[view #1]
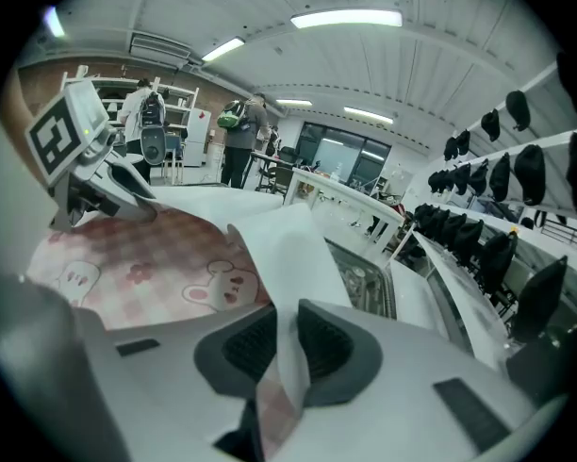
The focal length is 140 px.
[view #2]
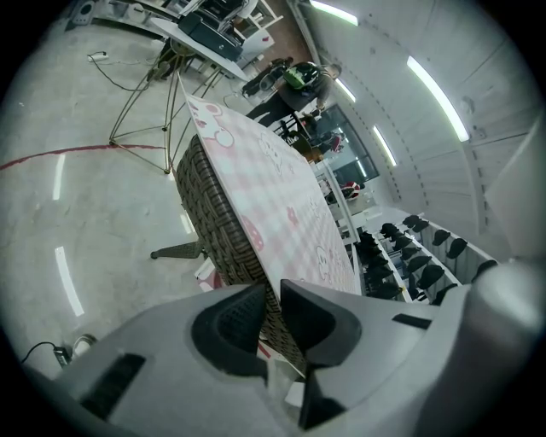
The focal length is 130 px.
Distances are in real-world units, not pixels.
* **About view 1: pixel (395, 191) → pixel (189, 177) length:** 5.18 metres.
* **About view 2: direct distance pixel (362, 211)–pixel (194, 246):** 5.21 metres.
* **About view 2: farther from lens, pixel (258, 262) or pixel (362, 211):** Pixel (362, 211).
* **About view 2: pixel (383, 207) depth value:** 3.91 metres.
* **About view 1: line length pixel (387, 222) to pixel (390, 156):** 4.33 metres.
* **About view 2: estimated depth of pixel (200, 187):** 0.09 metres.
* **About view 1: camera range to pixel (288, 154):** 2.84 metres.
